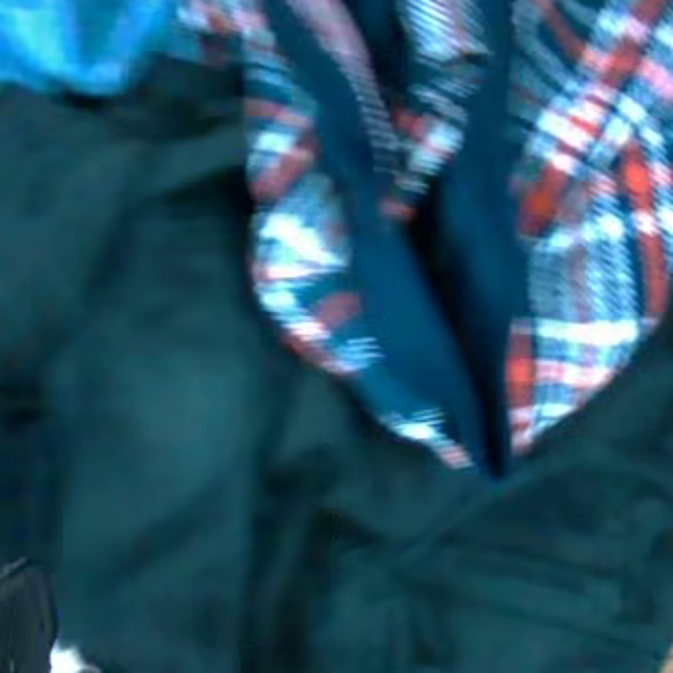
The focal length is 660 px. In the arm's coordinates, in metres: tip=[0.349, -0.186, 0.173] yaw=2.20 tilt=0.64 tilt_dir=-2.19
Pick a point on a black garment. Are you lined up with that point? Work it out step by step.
Black garment: at (304, 578)
Where the gripper would land if lowered straight down: (480, 518)
Error right in the picture ≈ -0.047 m
Error up in the picture ≈ -0.015 m
Picture right, in the arm's axes = (cos(yaw), sin(yaw)) = (cos(2.20), sin(2.20)) = (-0.589, 0.808)
Picture up, in the arm's axes = (-sin(yaw), cos(yaw)) = (-0.808, -0.589)
Move = error right × picture right + error up × picture up = -0.047 × (-0.589, 0.808) + (-0.015) × (-0.808, -0.589) = (0.040, -0.029) m
Target = tip + move = (0.349, -0.186) + (0.040, -0.029) = (0.389, -0.215) m
Length of the move = √(0.040² + (-0.029)²) = 0.049 m
Lined up (within 0.02 m)? 0.049 ≥ 0.02, so no
